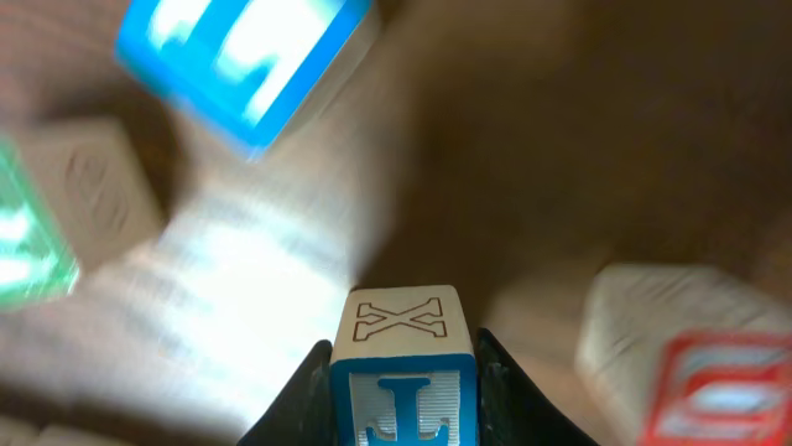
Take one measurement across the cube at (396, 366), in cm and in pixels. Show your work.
True size ≈ 2.8 cm
Edges: (331, 366), (475, 366)
Size in pixels = 475 - 331 = 144 px
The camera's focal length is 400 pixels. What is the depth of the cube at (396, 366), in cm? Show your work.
Depth = focal length × true size / size in pixels = 400 × 2.8 / 144 = 7.8 cm
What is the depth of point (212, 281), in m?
0.11
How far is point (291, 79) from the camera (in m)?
0.06
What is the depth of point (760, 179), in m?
0.10
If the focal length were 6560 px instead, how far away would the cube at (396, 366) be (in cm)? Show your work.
Depth = focal length × true size / size in pixels = 6560 × 2.8 / 144 = 127.6 cm
